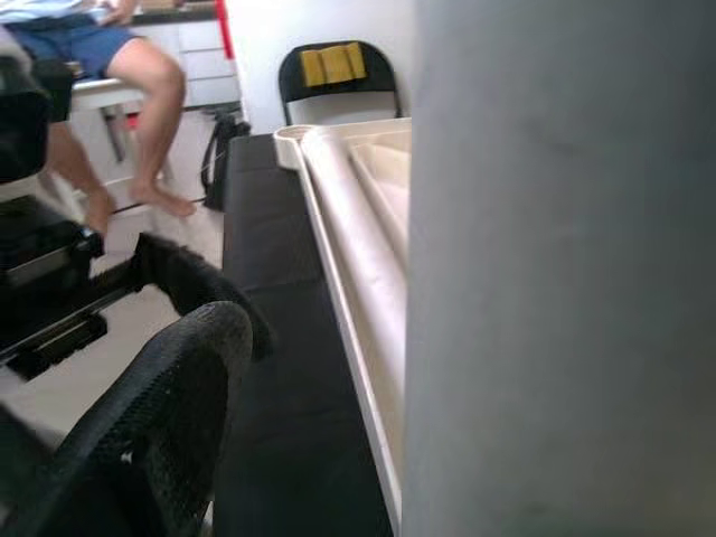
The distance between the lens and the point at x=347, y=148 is 50.8 cm.
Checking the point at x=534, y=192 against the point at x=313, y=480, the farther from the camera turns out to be the point at x=313, y=480.
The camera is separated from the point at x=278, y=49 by 86.6 cm.
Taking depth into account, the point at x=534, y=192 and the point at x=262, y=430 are 21.7 cm apart.
